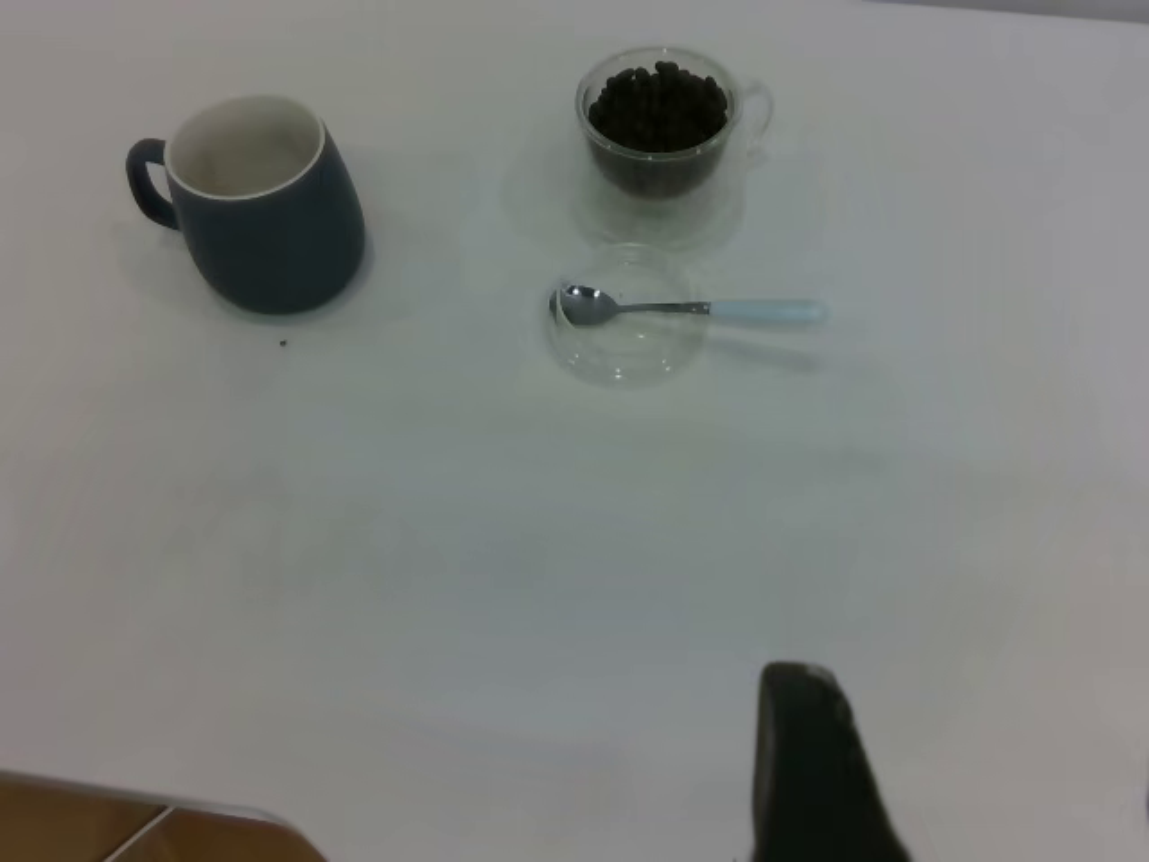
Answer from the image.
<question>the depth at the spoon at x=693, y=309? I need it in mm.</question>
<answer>596 millimeters</answer>
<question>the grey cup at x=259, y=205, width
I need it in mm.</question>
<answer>92 millimeters</answer>
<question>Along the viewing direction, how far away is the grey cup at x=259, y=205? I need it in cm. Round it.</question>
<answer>53 centimeters</answer>
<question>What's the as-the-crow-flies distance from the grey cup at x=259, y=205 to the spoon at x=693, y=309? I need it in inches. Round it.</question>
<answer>9 inches</answer>
